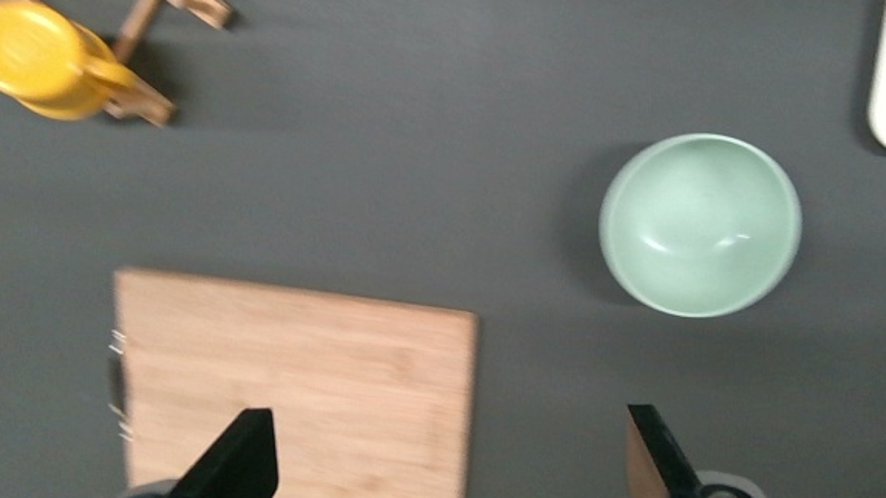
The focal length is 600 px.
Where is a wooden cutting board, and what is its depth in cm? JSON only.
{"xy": [364, 381], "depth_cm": 53.5}
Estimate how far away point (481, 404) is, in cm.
53.9
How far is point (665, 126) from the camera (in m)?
0.47
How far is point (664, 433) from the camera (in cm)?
13.1
